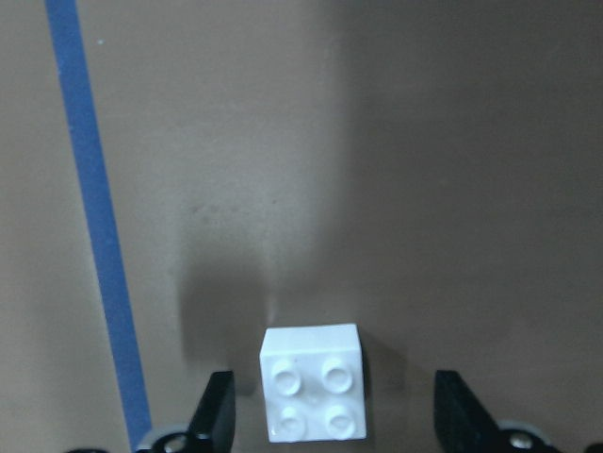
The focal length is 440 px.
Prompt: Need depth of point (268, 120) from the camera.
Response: 14.6 centimeters

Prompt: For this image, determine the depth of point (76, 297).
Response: 16.0 centimeters

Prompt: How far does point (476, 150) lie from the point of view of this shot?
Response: 14.5 centimeters

